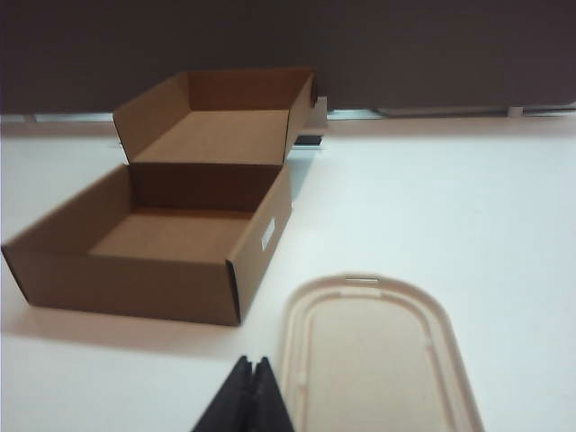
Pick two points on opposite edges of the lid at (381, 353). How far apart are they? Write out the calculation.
Physical size ≈ 12.4 cm
Edge pixels: (281, 353), (459, 353)
Size in the image = 459 - 281 = 178 px
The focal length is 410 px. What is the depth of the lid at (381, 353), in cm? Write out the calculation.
Distance from the camera = focal length · physical size / size in the image = 410 · 12.4 / 178 = 28.6 cm
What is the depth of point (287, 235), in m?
0.440
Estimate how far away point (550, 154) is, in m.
0.570
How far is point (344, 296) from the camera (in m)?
0.344
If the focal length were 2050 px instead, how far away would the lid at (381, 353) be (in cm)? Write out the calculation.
Distance from the camera = focal length · physical size / size in the image = 2050 · 12.4 / 178 = 142.8 cm
